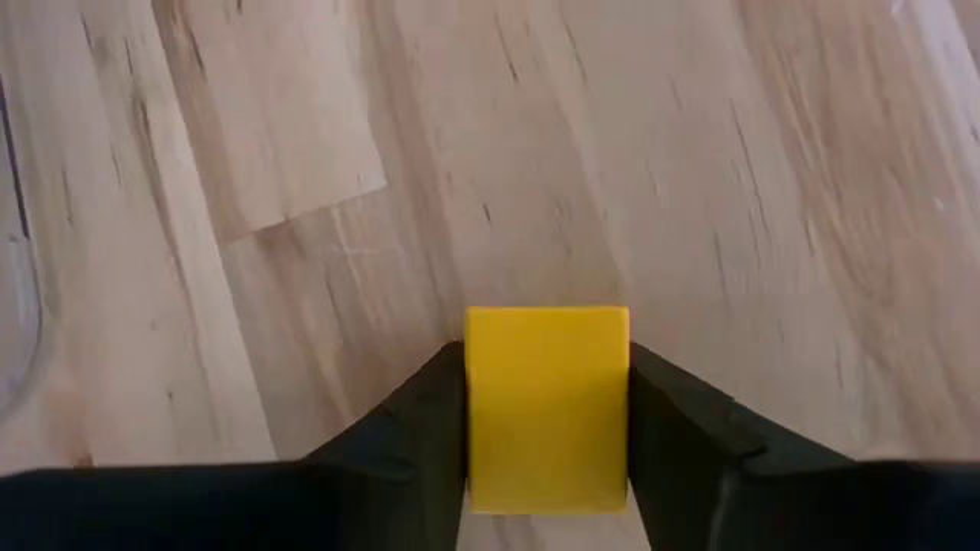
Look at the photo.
- fingertip distance (the yellow block located at (547,406)): 2.2 centimetres
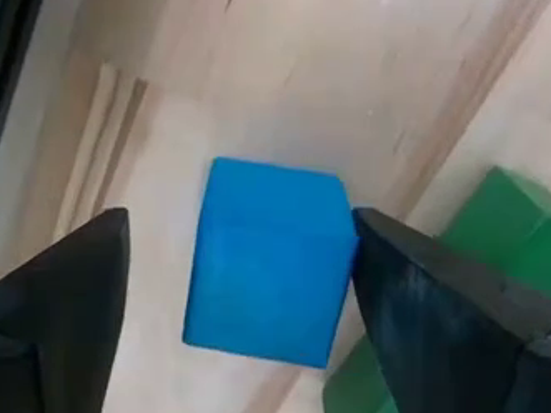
- fingertip distance (the blue block located at (268,260)): 1.5 centimetres
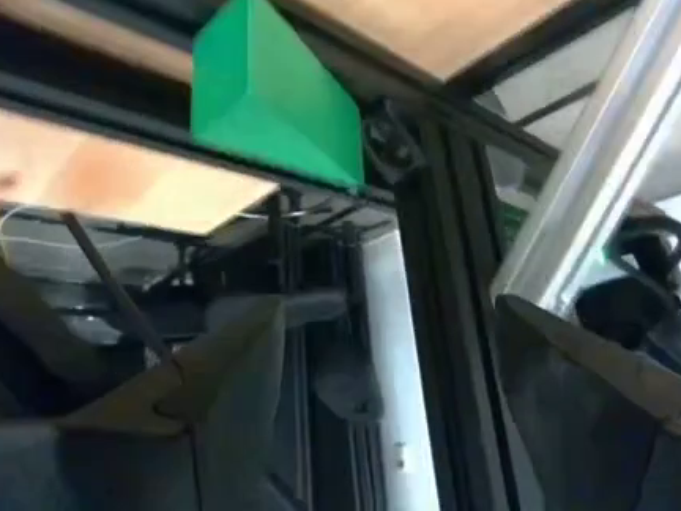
- fingertip distance (the stray green block located at (273,89)): 6.7 centimetres
